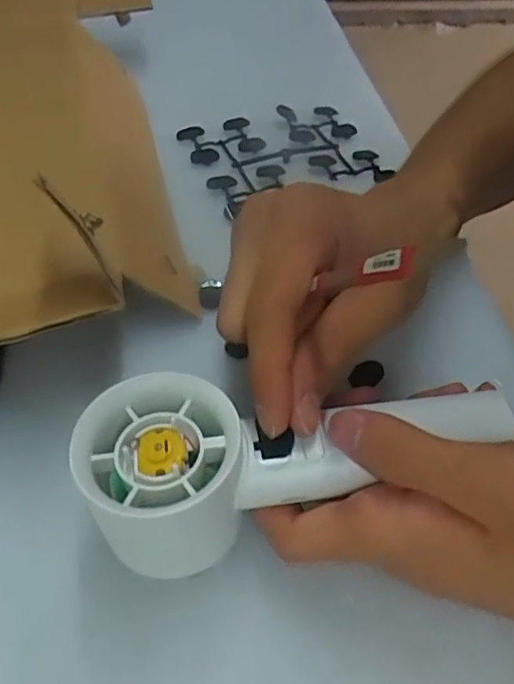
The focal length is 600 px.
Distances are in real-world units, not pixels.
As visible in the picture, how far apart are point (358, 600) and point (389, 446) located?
6.8 cm

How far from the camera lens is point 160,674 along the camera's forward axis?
0.696 ft

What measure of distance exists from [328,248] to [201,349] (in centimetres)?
11.5

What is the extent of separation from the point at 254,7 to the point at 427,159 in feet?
2.052

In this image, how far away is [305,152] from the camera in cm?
40.5

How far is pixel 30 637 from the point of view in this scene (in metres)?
0.218

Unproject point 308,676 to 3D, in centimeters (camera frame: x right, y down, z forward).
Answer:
(1.8, 11.6, 21.2)

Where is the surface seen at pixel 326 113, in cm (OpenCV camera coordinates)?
(5.1, -17.0, 44.2)

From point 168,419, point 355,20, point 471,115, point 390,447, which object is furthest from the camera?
point 355,20

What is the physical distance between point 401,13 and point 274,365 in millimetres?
2424

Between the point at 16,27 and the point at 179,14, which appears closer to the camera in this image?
the point at 16,27

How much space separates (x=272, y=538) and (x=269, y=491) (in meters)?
0.017

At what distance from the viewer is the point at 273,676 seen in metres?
0.212

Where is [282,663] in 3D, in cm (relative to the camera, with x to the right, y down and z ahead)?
(0.9, 11.3, 21.4)

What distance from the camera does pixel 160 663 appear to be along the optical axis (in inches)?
8.41

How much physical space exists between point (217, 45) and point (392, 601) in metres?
0.775

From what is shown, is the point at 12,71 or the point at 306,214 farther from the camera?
the point at 12,71

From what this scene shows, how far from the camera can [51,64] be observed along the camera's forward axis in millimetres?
455

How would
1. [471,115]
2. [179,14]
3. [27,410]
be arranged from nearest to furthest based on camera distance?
[27,410] → [471,115] → [179,14]

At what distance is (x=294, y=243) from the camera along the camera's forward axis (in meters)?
0.203

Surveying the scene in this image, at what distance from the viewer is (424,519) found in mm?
185

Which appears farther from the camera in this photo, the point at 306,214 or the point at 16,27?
the point at 16,27

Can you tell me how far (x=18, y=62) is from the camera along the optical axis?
444 millimetres
